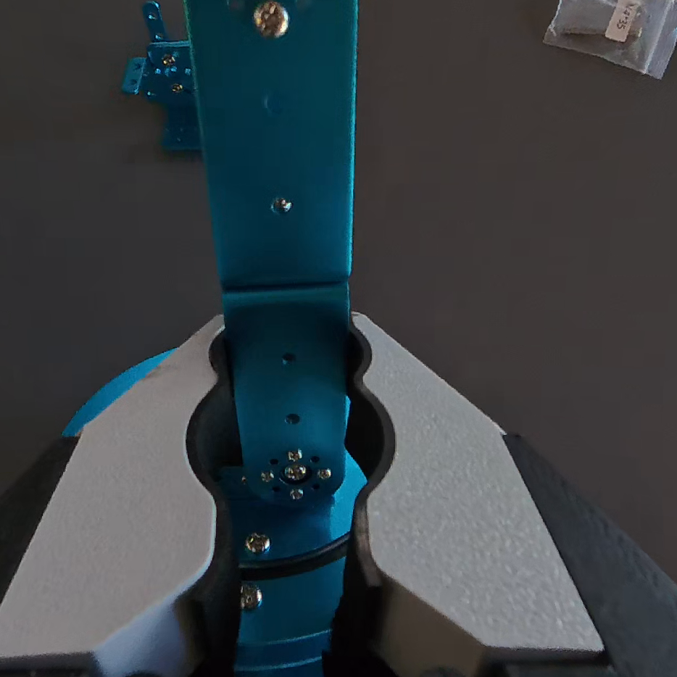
Compute the norm of the vector from the point at column 79, row 230 to the point at column 670, row 61. Report lengths in millimetres. Tell me briefly. Answer: 306mm or so.
depth of the point at column 320, row 445
Report lengths in millimetres. Tell me briefly. Answer: About 130mm from the camera.
Can you estimate how far the point at column 320, row 445 is from the point at column 25, row 352? Report lengths in millimetres. Tell me briefly. Answer: About 195mm apart.
Do you think the point at column 25, row 352 or the point at column 647, row 87 is closer to the camera? Answer in a sentence. Answer: It's the point at column 25, row 352.
